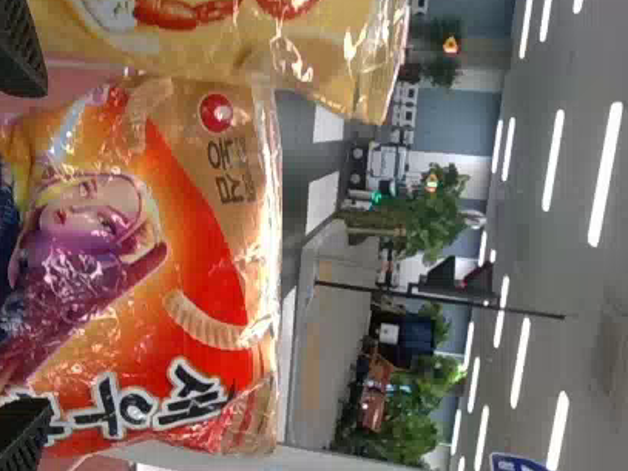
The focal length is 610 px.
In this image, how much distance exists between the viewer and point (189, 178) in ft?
0.679

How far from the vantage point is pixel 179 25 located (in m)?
0.193

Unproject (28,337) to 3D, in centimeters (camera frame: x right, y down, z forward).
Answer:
(-9.5, 3.4, 19.8)

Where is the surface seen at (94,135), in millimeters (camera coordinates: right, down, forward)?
(-74, -34, 203)

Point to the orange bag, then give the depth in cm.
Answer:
[145, 220], 20.4 cm

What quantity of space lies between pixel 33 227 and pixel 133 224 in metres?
0.032

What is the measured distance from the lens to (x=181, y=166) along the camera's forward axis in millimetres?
206

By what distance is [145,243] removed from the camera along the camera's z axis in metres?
0.204

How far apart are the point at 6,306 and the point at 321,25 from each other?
13.9cm

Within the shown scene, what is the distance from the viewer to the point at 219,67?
20.1 cm

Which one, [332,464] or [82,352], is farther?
[332,464]

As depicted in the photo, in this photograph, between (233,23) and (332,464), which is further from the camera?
(332,464)

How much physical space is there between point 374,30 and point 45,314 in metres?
0.145

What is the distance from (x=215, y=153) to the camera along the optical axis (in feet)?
0.683

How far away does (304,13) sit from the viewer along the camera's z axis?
0.197m

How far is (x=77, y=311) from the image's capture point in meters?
0.200

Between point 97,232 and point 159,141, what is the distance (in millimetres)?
37
